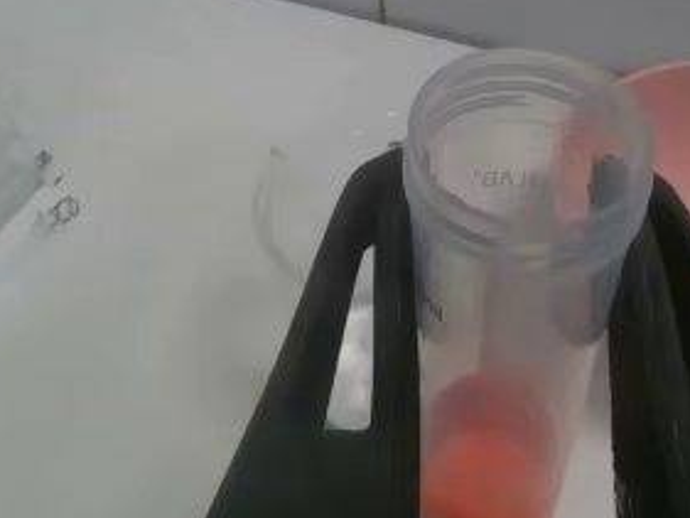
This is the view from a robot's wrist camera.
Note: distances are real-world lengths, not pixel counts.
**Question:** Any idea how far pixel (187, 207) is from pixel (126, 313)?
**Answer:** about 62 millimeters

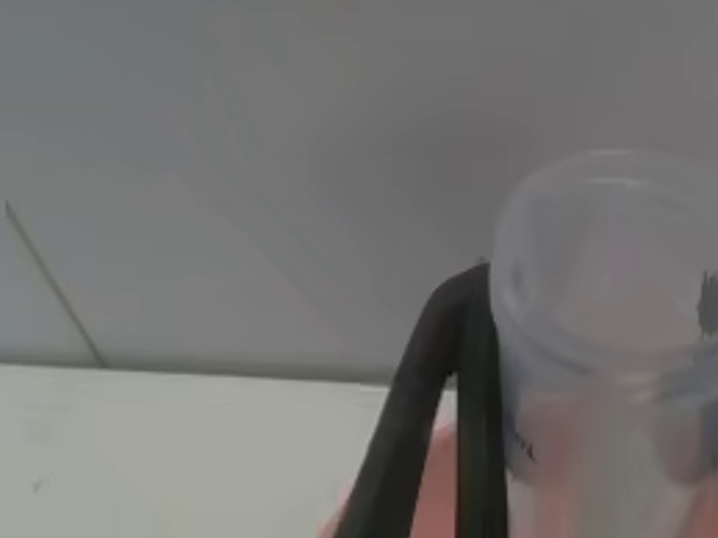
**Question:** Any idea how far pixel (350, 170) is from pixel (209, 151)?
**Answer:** about 45 millimeters

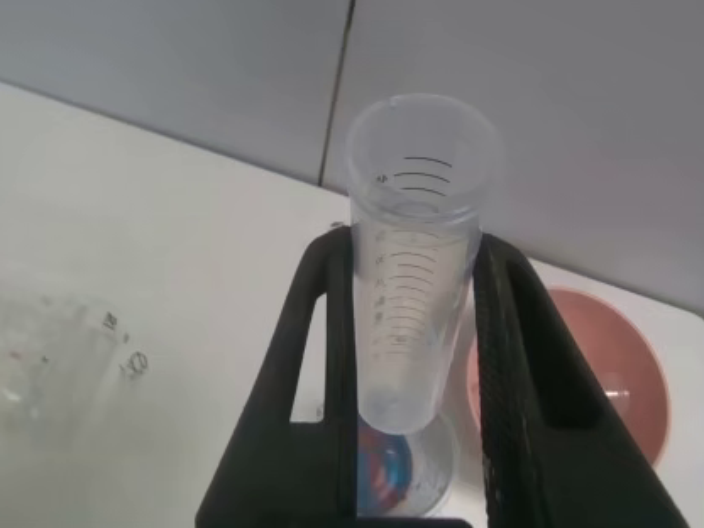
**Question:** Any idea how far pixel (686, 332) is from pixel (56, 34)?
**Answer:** about 566 millimeters

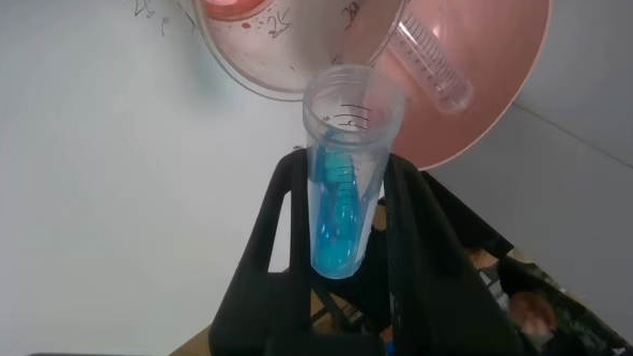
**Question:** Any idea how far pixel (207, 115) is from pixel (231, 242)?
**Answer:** about 135 millimeters

